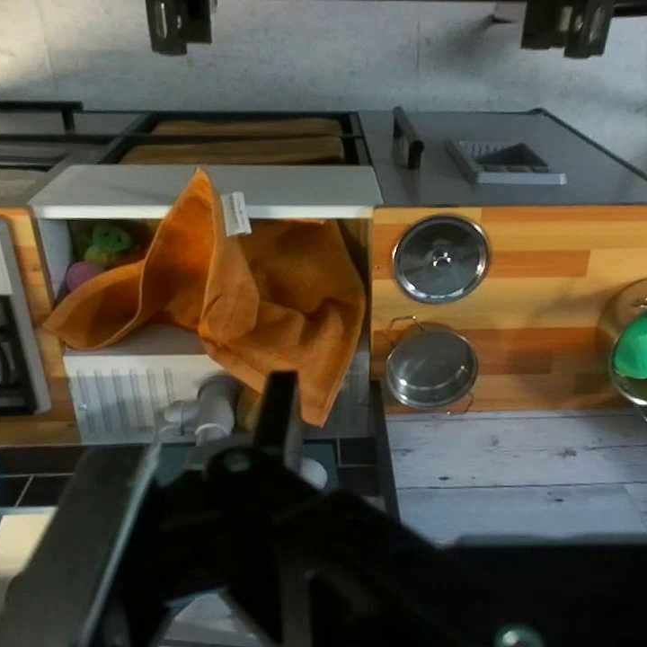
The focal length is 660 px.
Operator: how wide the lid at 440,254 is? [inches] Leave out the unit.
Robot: 3.7
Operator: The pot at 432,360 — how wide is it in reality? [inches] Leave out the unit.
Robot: 3.9
